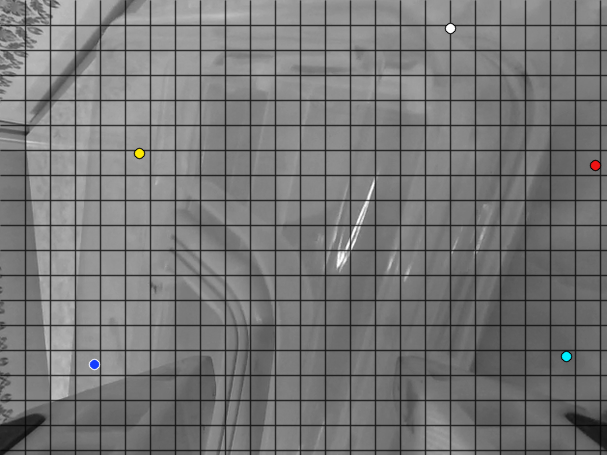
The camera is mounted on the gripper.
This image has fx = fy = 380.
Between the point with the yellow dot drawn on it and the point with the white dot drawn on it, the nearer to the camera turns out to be the point with the white dot drawn on it.
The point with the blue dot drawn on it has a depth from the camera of 477 mm.
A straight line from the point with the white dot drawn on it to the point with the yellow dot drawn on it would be 310 mm long.
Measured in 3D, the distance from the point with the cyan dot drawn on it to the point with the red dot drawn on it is 79 mm.
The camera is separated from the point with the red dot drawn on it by 148 mm.
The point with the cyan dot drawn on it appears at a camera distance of 156 mm.
